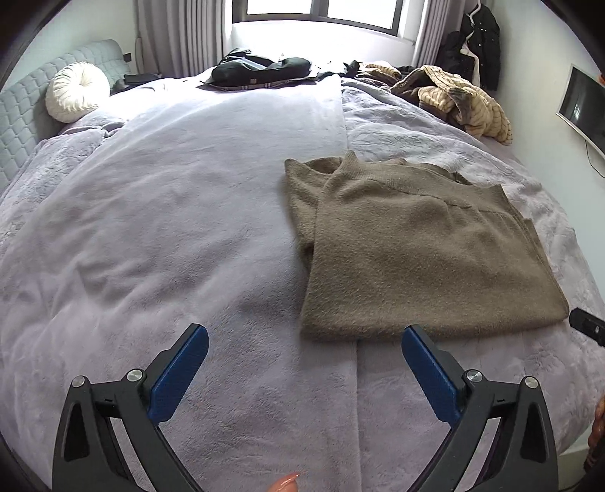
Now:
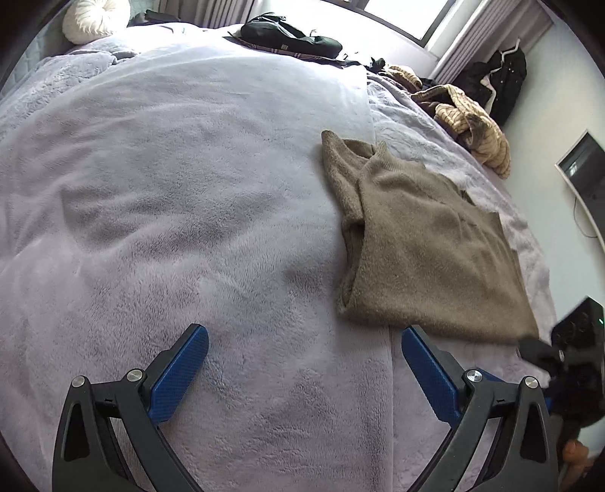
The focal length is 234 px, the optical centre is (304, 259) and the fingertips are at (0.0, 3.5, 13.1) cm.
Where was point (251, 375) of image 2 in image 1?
[214, 391]
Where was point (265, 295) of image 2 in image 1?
[222, 328]
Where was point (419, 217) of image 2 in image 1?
[389, 219]
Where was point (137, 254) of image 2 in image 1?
[133, 308]
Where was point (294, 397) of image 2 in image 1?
[255, 410]
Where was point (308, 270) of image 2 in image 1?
[265, 300]
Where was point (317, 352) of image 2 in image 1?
[277, 371]
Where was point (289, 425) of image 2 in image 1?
[251, 433]
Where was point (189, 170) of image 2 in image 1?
[165, 234]
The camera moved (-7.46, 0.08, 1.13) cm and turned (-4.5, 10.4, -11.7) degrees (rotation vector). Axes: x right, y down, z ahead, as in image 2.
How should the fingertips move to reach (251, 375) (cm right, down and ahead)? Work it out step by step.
Match in image 1: (214, 391)
Lens distortion: too large to triangulate
Depth ~ 11.7 cm
Right of the camera ~ -3.0 cm
Down from the camera ~ 6.5 cm
Offset = (right, down, depth) - fingertips = (-3.0, 6.5, 11.7) - (0.0, 3.5, 13.1) = (-3.0, 3.0, -1.4) cm
Between the fingers? no
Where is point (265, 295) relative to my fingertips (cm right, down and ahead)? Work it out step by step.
Match in image 1: (222, 328)
Lens distortion: small
Without the rotation = (222, 328) rotated by (4.5, -10.4, 11.7) degrees = (161, 290)
Disparity in x = 161 - 265 = -104 px
Pixels from centre = 161 - 304 = -143 px
Depth = (focal length * move right - pixels from centre * move ahead) / disparity = (234 * (-7.46) - (-143) * 1.13) / (-104) = (-1745.64 - (-161.59)) / (-104) = -1584.05 / (-104) = 15.2 cm
Right of the camera = (x - centre x) * depth / focal length = (265 - 304) * 15.2 / 234 = -2.5 cm
Down from the camera = (y - centre y) * depth / focal length = (295 - 259) * 15.2 / 234 = 2.3 cm
Offset = (right, down, depth) - fingertips = (-2.5, 2.3, 15.2) - (0.0, 3.5, 13.1) = (-2.5, -1.2, 2.1) cm
Between the fingers? no
